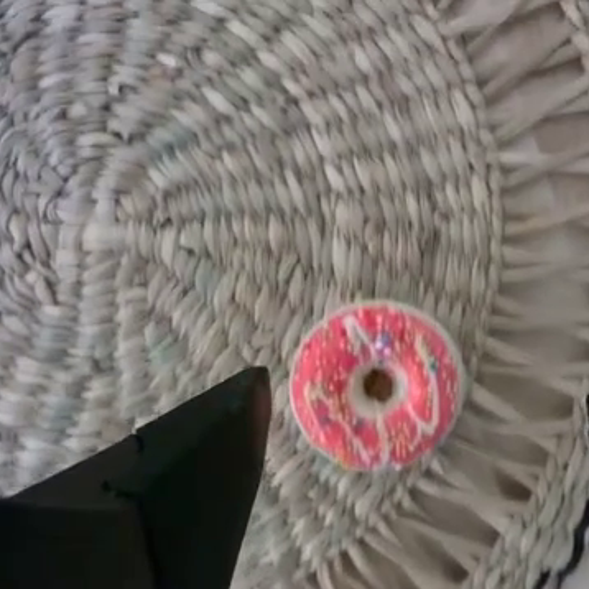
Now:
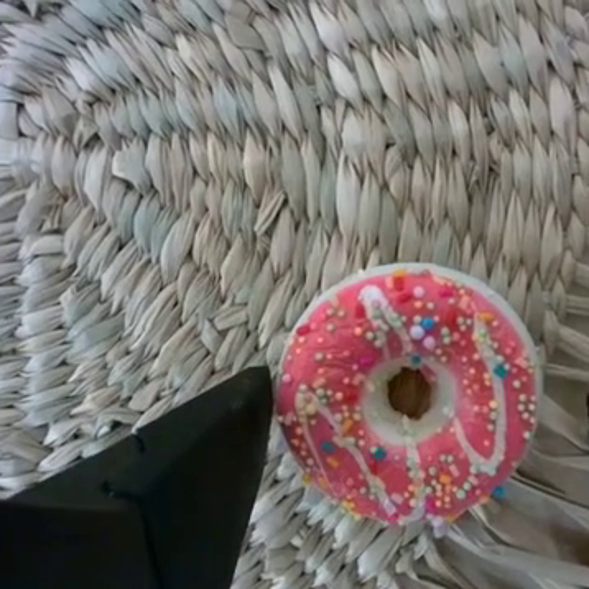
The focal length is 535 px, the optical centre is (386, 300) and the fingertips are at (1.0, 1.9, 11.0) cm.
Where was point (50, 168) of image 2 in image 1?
[137, 242]
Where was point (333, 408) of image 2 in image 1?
[328, 396]
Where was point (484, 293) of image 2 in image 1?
[422, 318]
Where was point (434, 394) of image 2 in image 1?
[395, 384]
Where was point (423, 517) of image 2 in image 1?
[388, 464]
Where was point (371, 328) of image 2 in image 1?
[350, 343]
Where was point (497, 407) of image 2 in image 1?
[432, 390]
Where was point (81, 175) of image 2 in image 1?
[158, 246]
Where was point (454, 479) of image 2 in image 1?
[407, 438]
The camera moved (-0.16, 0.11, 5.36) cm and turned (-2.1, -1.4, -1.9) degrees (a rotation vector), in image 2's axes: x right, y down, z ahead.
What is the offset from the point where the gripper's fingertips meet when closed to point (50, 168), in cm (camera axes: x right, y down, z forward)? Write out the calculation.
In image 1: (137, 242)
Lens distortion: small
Corrected for the turn = (137, 242) rotated by (2.1, 1.4, 1.9) degrees = (154, 215)
Disparity in x = 154 − 50 = 104 px
Pixels from centre = 154 − 386 = -232 px
Depth = (focal length × move right − pixels from centre × move ahead) / disparity = (535 × (-0.16) − (-232) × 5.36) / 104 = (-85.6 − (-1243.52)) / 104 = 1157.92 / 104 = 11.1 cm
Right of the camera = (x − centre x) × depth / focal length = (50 − 386) × 11.1 / 535 = -7.0 cm
Down from the camera = (y − centre y) × depth / focal length = (168 − 300) × 11.1 / 535 = -2.7 cm
From the fingertips = (right, down, depth) − fingertips = (-7.0, -2.7, 11.1) − (1.0, 1.9, 11.0) = (-8.0, -4.6, 0.1) cm
Between the fingers? no
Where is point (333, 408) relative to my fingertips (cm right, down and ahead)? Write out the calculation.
In image 1: (328, 396)
Lens distortion: small
Corrected for the turn = (328, 396) rotated by (2.1, 1.4, 1.9) degrees = (339, 374)
Disparity in y = 374 − 408 = -34 px
Pixels from centre = 374 − 300 = 74 px
Depth = (focal length × move down − pixels from centre × move ahead) / disparity = (535 × 0.11 − 74 × 5.36) / (-34) = (58.85 − 396.64) / (-34) = -337.79 / (-34) = 9.9 cm
Right of the camera = (x − centre x) × depth / focal length = (333 − 386) × 9.9 / 535 = -1.0 cm
Down from the camera = (y − centre y) × depth / focal length = (408 − 300) × 9.9 / 535 = 2.0 cm
From the fingertips = (right, down, depth) − fingertips = (-1.0, 2.0, 9.9) − (1.0, 1.9, 11.0) = (-2.0, 0.1, -1.1) cm
Between the fingers? yes
